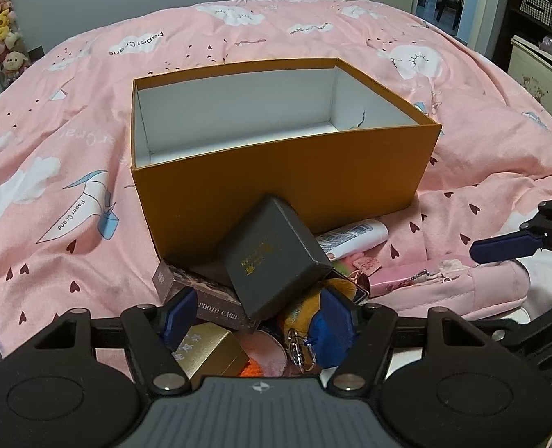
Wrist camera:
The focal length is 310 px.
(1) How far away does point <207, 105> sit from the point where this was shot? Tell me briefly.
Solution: The range from the camera to point <207, 105> is 0.386 m.
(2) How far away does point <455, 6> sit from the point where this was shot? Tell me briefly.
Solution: The range from the camera to point <455, 6> is 2.940 m.
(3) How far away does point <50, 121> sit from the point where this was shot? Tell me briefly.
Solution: The range from the camera to point <50, 121> is 0.433 m.
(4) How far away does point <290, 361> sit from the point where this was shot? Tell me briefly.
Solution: The range from the camera to point <290, 361> is 0.251 m.
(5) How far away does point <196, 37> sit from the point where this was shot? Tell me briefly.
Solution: The range from the camera to point <196, 37> is 0.682 m.
